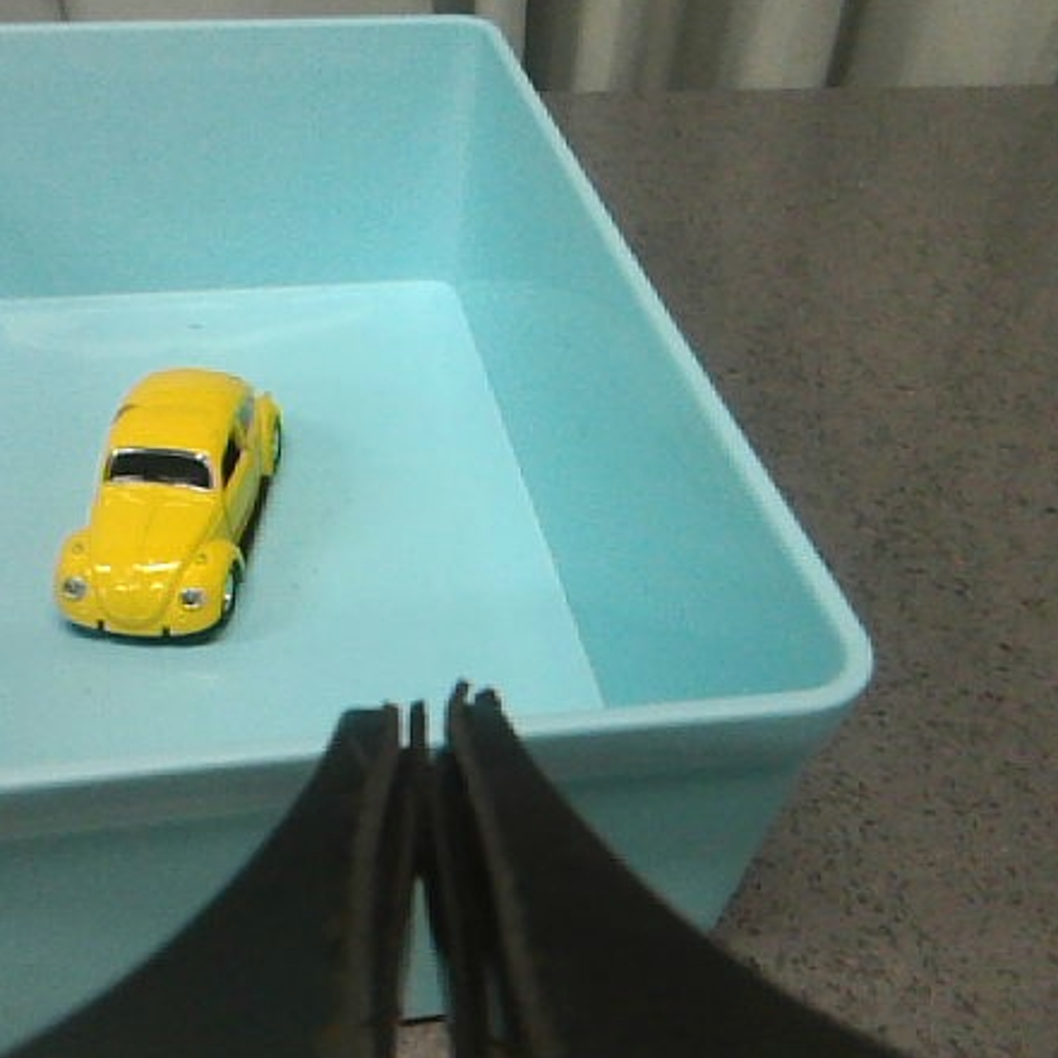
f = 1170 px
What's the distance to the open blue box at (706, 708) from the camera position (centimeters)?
18.2 centimeters
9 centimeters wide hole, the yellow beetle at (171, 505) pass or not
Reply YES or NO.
YES
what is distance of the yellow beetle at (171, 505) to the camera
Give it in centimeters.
32.0 centimeters
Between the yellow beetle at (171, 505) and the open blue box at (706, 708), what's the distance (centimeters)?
18.0 centimeters
